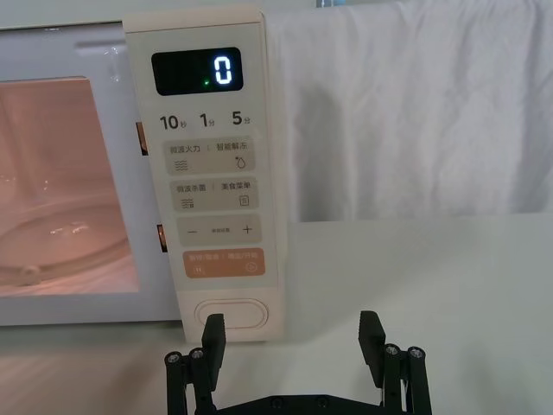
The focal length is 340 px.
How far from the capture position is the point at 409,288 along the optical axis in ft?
1.158

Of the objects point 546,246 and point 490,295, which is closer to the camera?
point 490,295

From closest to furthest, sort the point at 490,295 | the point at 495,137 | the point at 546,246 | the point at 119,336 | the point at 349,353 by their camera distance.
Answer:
the point at 349,353, the point at 119,336, the point at 490,295, the point at 546,246, the point at 495,137

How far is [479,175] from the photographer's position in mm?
574

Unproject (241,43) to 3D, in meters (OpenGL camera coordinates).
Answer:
(-0.020, 0.096, -0.195)

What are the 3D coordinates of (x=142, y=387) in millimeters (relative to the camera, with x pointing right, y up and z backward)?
(-102, -136, -257)

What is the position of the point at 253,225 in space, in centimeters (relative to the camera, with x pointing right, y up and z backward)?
(-1.5, -1.1, -23.7)

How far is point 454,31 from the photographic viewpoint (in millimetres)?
497

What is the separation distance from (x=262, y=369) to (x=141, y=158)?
0.184 meters

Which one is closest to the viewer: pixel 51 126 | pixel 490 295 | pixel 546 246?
pixel 490 295

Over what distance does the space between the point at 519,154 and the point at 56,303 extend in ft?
2.211

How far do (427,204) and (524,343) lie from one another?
0.346m

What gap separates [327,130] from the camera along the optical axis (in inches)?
21.91

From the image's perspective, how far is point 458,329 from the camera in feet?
0.970

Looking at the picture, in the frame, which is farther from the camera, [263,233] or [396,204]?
[396,204]

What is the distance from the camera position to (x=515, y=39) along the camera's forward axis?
0.497 meters

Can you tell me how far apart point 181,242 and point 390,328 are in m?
0.198

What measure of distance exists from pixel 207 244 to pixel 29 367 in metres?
0.193

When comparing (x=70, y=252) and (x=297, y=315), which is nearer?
(x=297, y=315)

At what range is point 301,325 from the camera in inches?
12.26

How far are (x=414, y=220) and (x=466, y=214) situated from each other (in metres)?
0.170

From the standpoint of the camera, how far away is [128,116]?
0.212 metres

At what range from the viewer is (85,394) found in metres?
0.254
